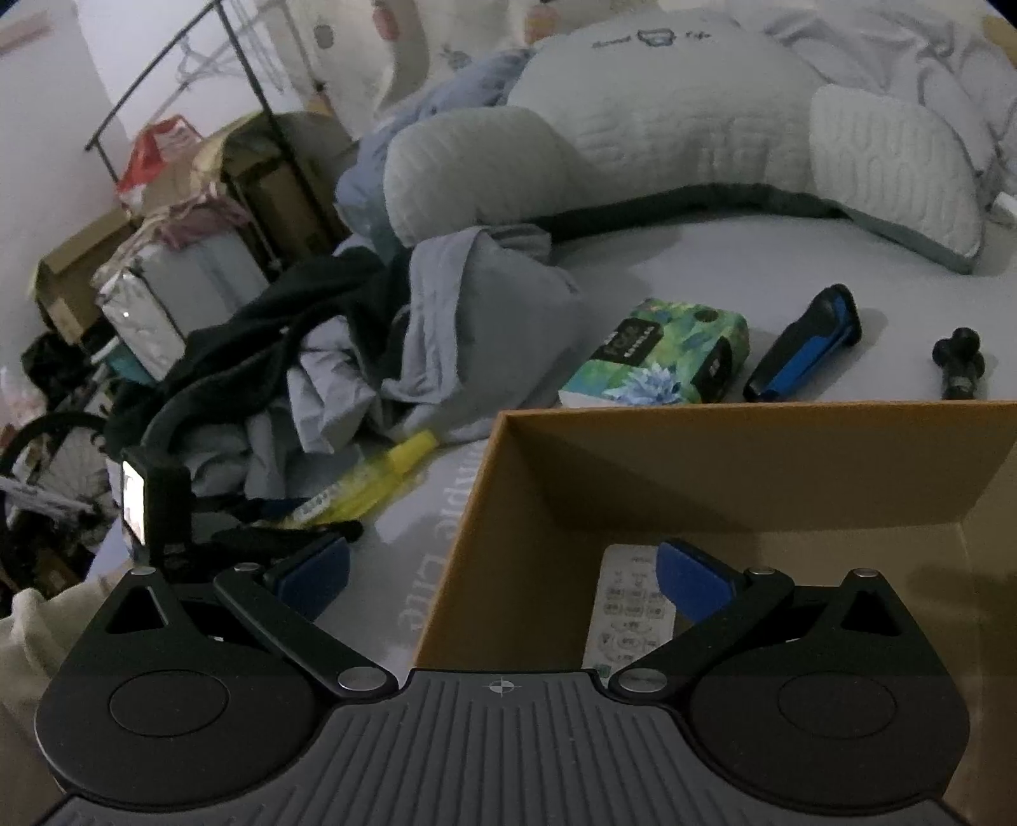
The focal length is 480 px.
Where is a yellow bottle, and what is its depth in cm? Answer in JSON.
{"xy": [375, 477], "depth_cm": 36.9}
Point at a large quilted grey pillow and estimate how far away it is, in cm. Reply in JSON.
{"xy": [648, 115], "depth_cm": 43.7}
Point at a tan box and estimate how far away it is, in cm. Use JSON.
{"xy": [813, 492], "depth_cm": 20.8}
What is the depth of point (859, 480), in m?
0.191
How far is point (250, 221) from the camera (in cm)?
108.6
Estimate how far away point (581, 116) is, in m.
0.460
